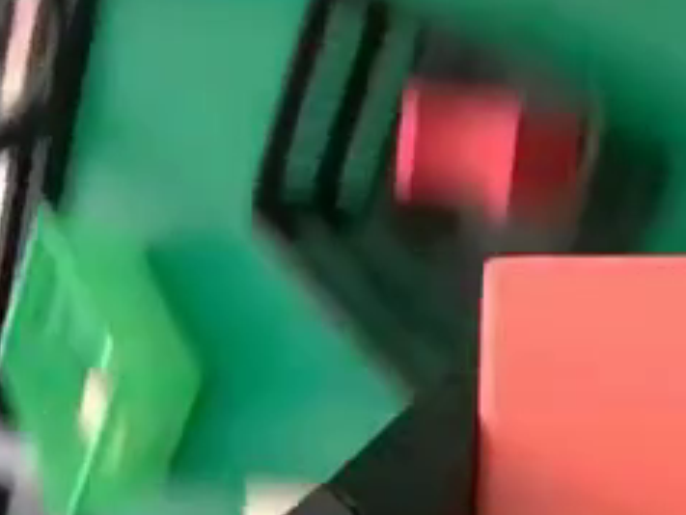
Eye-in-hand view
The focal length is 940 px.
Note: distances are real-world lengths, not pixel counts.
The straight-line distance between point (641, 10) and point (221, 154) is 0.281 meters.
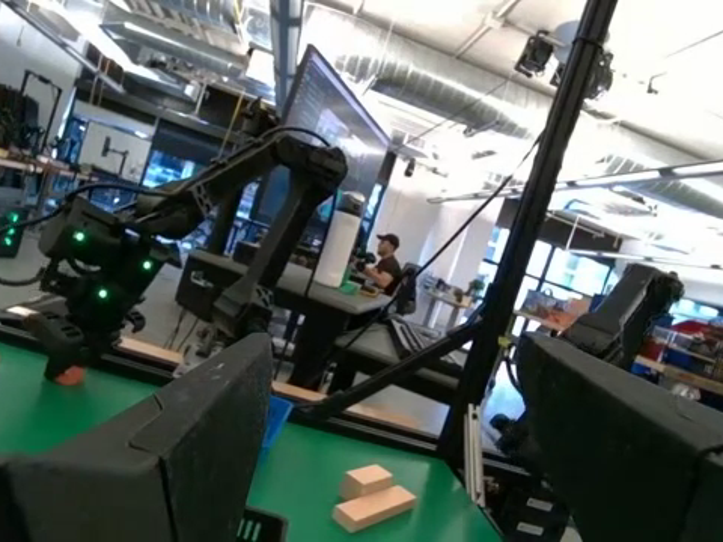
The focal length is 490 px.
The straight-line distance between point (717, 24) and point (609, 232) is 2.167 meters.
